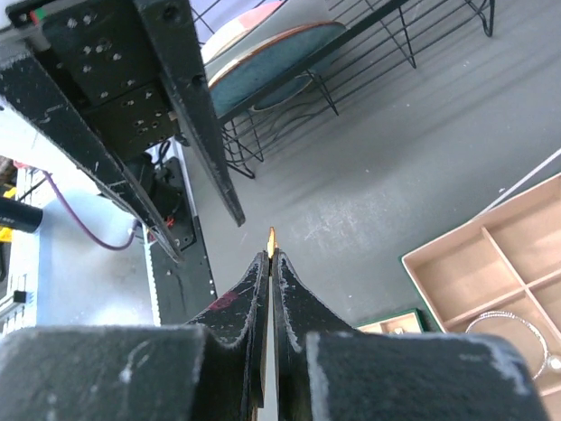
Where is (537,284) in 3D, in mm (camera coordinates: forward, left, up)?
(321, -236, -68)

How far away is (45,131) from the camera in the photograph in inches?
6.01

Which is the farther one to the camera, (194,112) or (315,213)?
(315,213)

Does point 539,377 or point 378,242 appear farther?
point 378,242

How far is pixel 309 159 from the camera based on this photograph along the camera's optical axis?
0.539m

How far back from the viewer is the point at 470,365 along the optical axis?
3.2 cm

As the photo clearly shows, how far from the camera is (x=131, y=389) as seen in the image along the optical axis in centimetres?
3.0

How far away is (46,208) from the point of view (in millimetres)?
901

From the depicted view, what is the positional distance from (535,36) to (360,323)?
1.341 ft

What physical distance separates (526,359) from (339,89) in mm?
421

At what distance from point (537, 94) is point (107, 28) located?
45.4cm

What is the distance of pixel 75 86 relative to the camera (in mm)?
170

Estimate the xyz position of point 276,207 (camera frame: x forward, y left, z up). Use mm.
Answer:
(541, 5, 5)

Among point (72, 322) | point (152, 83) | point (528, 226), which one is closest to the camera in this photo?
point (152, 83)

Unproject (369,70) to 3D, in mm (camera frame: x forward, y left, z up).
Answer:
(536, -135, 212)

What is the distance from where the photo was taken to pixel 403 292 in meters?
0.409

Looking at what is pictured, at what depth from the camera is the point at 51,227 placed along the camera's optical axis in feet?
2.808

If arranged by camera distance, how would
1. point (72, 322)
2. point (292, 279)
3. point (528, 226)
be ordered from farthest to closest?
point (72, 322) > point (528, 226) > point (292, 279)

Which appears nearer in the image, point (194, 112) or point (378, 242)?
point (194, 112)

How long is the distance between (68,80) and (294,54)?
272mm

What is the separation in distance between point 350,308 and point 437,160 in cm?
21.3

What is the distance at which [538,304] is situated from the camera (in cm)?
31.3

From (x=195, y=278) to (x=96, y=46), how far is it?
0.456 metres
